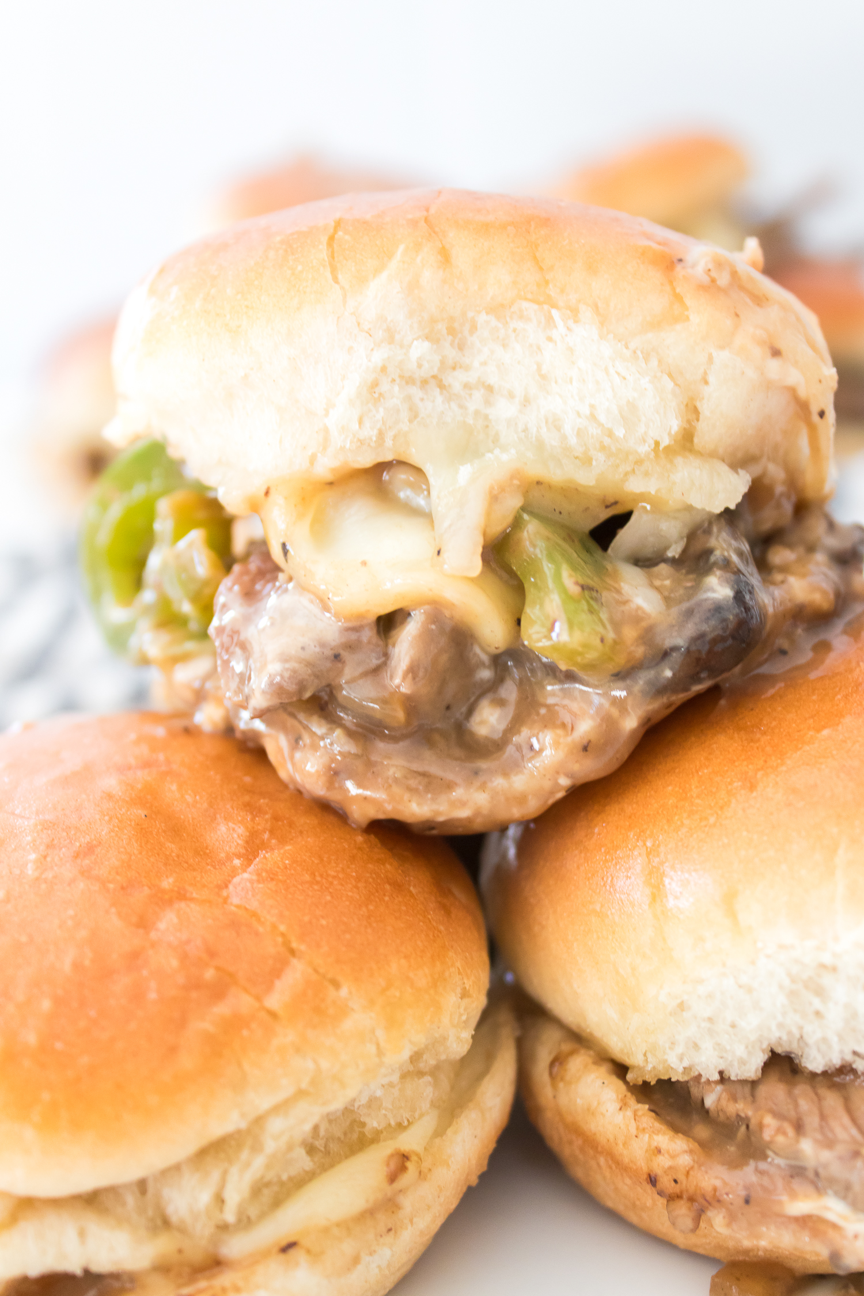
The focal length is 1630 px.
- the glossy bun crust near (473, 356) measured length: 61 mm
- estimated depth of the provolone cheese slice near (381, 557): 141 mm
